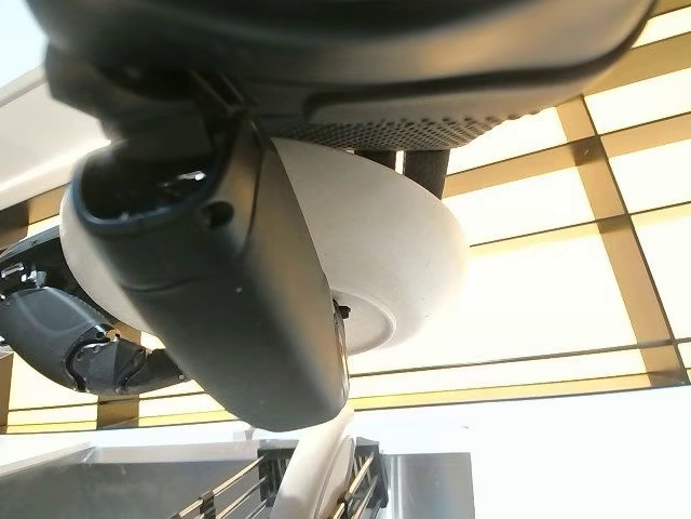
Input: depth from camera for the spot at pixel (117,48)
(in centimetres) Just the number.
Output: 4.2
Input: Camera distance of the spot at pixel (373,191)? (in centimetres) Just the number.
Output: 10.2
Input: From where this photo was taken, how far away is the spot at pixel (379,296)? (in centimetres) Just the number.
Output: 12.2
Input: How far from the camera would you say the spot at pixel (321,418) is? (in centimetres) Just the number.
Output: 9.5
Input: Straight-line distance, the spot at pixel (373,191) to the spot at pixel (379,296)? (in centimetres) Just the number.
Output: 4.0
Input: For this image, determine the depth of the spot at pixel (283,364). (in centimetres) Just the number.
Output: 7.3
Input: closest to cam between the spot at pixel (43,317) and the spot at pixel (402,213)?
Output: spot at pixel (402,213)
